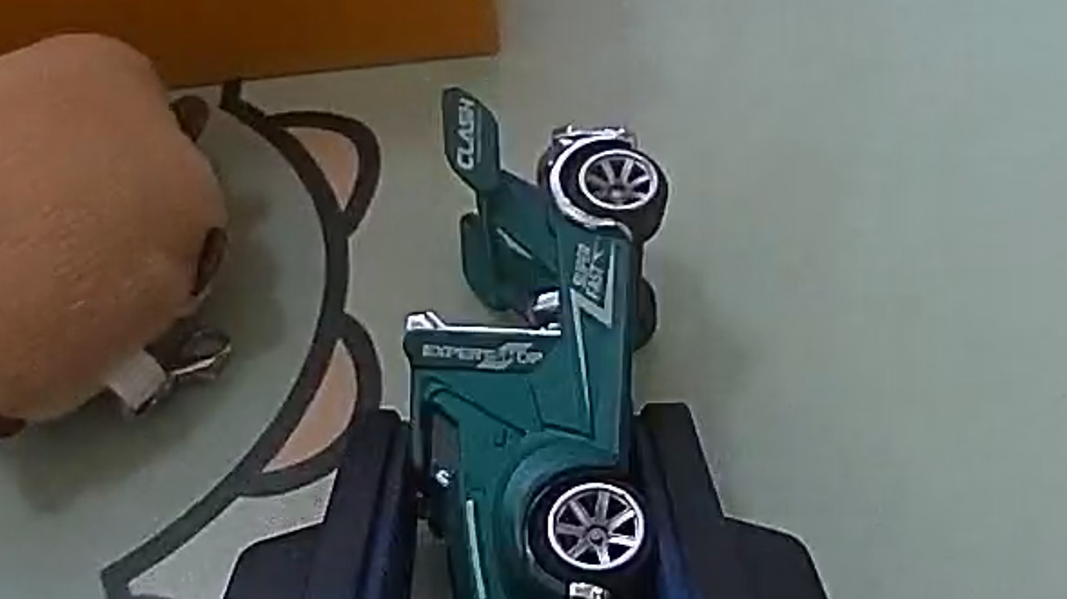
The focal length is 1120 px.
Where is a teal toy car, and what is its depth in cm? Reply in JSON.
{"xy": [521, 414], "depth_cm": 11.3}
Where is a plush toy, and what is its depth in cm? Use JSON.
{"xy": [39, 218], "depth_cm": 13.7}
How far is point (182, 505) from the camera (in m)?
0.14
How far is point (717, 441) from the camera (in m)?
0.14
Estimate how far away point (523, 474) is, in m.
0.11
